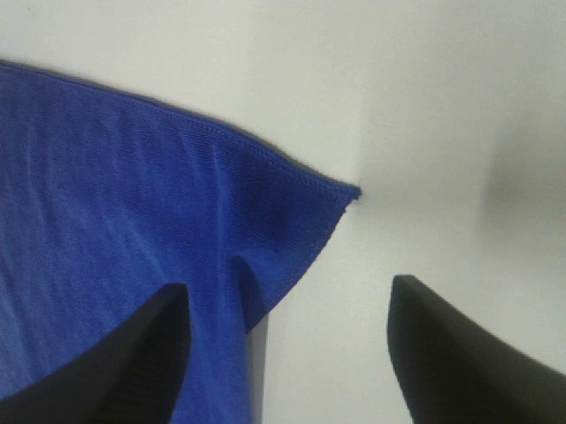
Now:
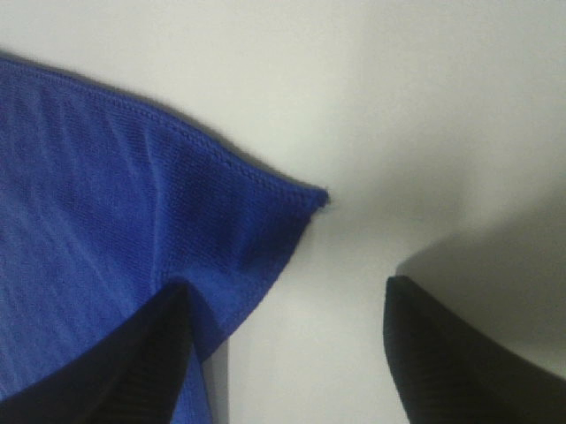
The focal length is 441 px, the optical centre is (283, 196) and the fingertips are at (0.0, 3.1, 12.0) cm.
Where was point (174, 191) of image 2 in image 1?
[239, 189]
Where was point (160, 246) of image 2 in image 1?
[226, 230]
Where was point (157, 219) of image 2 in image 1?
[222, 211]
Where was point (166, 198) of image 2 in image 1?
[232, 194]
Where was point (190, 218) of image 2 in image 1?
[251, 209]
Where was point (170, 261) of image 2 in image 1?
[235, 241]
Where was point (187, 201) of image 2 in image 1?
[248, 197]
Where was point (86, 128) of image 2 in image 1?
[158, 142]
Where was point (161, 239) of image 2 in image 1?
[227, 225]
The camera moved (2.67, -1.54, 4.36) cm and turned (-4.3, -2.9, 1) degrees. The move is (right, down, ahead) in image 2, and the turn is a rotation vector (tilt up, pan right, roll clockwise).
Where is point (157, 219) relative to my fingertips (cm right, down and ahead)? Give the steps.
Same point in image 1: (222, 211)
Lens distortion: small
Without the rotation = (222, 211) rotated by (4.3, 2.9, -1) degrees = (245, 179)
Disparity in x = 245 − 157 = 88 px
Pixels from centre = 245 − 283 = -38 px
Depth = (focal length × move right − pixels from centre × move ahead) ÷ disparity = (441 × 2.67 − (-38) × 4.36) ÷ 88 = (1177.47 − (-165.68)) ÷ 88 = 1343.15 ÷ 88 = 15.3 cm
Right of the camera = (x − centre x) × depth ÷ focal length = (157 − 283) × 15.3 ÷ 441 = -4.4 cm
Down from the camera = (y − centre y) × depth ÷ focal length = (219 − 196) × 15.3 ÷ 441 = 0.8 cm
From the fingertips = (right, down, depth) − fingertips = (-4.4, 0.8, 15.3) − (0.0, 3.1, 12.0) = (-4.4, -2.3, 3.3) cm
Would closing now pinch that exact spot? no
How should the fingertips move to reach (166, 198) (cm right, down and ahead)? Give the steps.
Same point in image 1: (232, 194)
Lens distortion: small
Without the rotation = (232, 194) rotated by (4.3, 2.9, -1) degrees = (254, 162)
Disparity in x = 254 − 166 = 88 px
Pixels from centre = 254 − 283 = -29 px
Depth = (focal length × move right − pixels from centre × move ahead) ÷ disparity = (441 × 2.67 − (-29) × 4.36) ÷ 88 = (1177.47 − (-126.44)) ÷ 88 = 1303.91 ÷ 88 = 14.8 cm
Right of the camera = (x − centre x) × depth ÷ focal length = (166 − 283) × 14.8 ÷ 441 = -3.9 cm
Down from the camera = (y − centre y) × depth ÷ focal length = (198 − 196) × 14.8 ÷ 441 = 0.1 cm
From the fingertips = (right, down, depth) − fingertips = (-3.9, 0.1, 14.8) − (0.0, 3.1, 12.0) = (-3.9, -3.0, 2.8) cm
Would closing now pinch that exact spot? no
